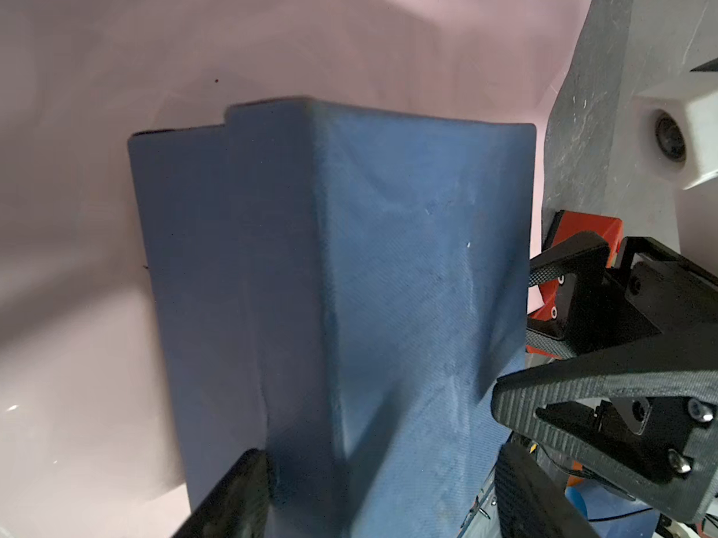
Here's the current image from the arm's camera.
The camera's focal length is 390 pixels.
Which one is more distant from the lens: the spot at pixel (114, 435) or the spot at pixel (262, 321)?
the spot at pixel (114, 435)
The spot at pixel (396, 61) and the spot at pixel (127, 388): which one is nearer to the camera?
the spot at pixel (127, 388)
From where this photo was taken, how far away is the spot at pixel (366, 300)?
87 mm
What is the true 3D distance from the spot at pixel (127, 388) to the spot at pixel (114, 435)?
15 mm
Report the depth value at the spot at pixel (394, 382).
99 mm
What depth does the camera see the spot at pixel (277, 326) at?
87 mm
